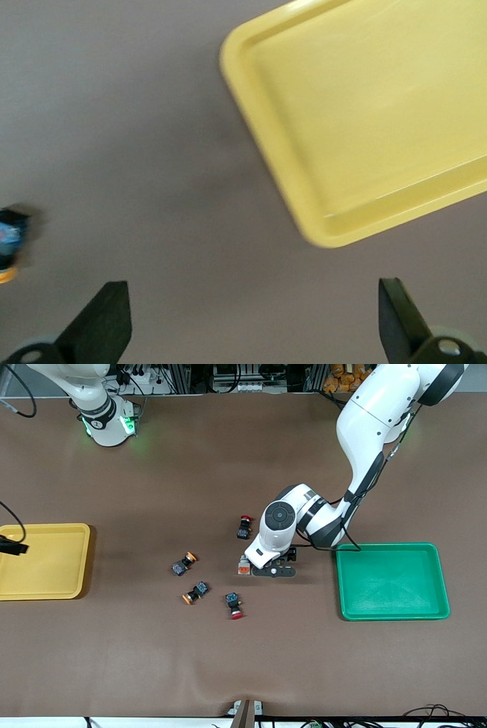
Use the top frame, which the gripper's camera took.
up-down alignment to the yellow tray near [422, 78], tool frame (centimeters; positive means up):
+8
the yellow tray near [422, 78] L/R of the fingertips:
right
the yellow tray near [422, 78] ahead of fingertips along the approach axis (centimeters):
29
